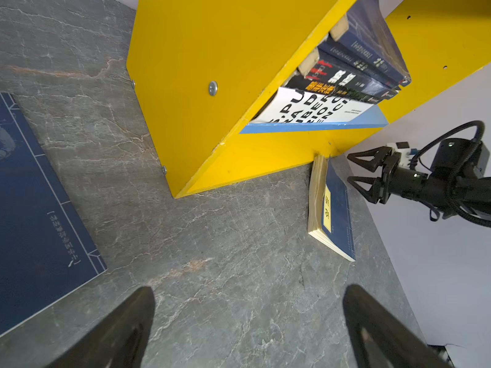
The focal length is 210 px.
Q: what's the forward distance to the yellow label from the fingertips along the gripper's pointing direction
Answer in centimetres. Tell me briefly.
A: 31.7 cm ahead.
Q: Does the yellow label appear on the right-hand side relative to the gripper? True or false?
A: True.
